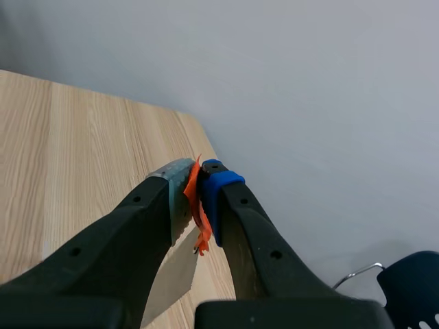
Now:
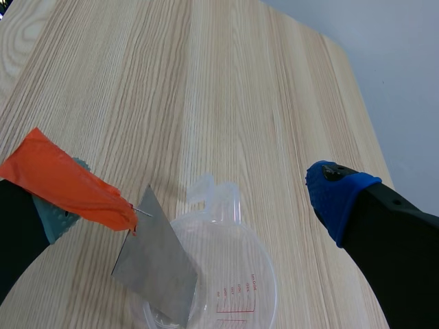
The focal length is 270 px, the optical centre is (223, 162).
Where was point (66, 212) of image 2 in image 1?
on the gripper
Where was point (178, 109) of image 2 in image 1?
[40, 199]
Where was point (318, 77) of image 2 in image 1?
[172, 145]
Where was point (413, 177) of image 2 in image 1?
[283, 199]
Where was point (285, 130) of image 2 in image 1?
hidden
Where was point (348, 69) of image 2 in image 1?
[201, 132]
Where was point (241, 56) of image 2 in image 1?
[98, 144]
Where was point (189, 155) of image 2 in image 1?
[51, 233]
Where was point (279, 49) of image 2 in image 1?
[135, 131]
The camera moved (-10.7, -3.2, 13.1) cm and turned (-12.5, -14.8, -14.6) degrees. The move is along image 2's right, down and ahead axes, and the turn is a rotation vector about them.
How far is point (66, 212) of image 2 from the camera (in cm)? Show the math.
Match in image 1: it moves with the camera, so can't triangulate
Depth ≈ 9.4 cm
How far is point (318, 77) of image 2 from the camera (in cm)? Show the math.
Match in image 1: (172, 145)
Lens distortion: small
Without the rotation = (172, 145) rotated by (12.5, 14.8, 14.6) degrees = (255, 81)
Shift in x = 255 − 318 = -63 px
Pixels from centre = 255 − 223 = 32 px
Depth = (focal length × move right − pixels from centre × move ahead) / shift = (270 × (-10.7) − 32 × 13.1) / (-63) = (-2889 − 419.2) / (-63) = -3308.2 / (-63) = 52.5 cm
